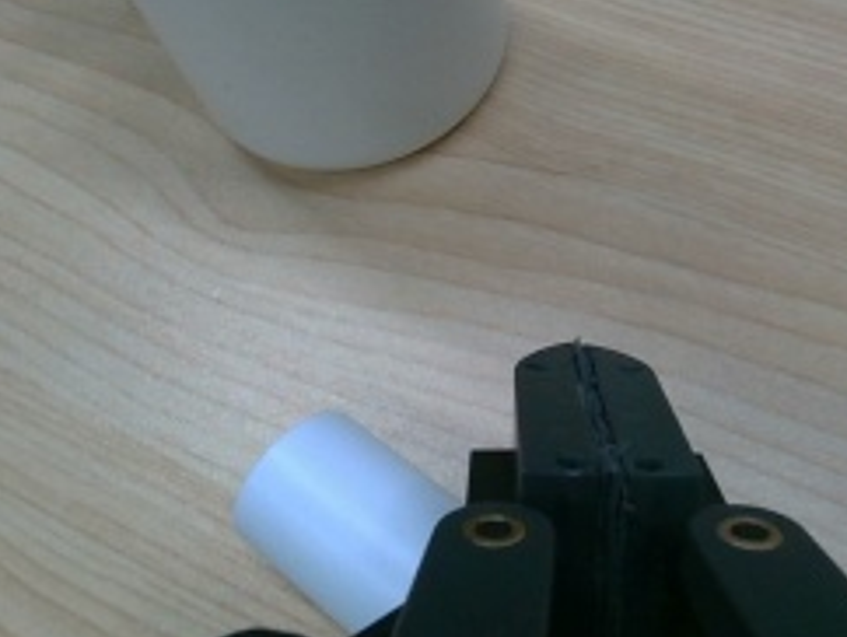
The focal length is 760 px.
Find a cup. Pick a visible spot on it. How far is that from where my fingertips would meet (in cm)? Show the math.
Where the fingertips would meet: pixel (573, 404), depth ≈ 11.2 cm
Cup: pixel (330, 36), depth ≈ 13.1 cm
Forward = object depth - fingertip depth = 13.1 - 11.2 = 1.9 cm
Right of the fingertips ≈ -4.0 cm
Down from the fingertips ≈ -6.2 cm
Total distance = sqrt(forward^2 + right^2 + down^2) = sqrt(1.9^2 + (-4.0)^2 + (-6.2)^2) = 7.6 cm
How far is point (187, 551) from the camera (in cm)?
13.2
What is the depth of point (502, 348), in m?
0.143
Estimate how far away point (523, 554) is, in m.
0.068
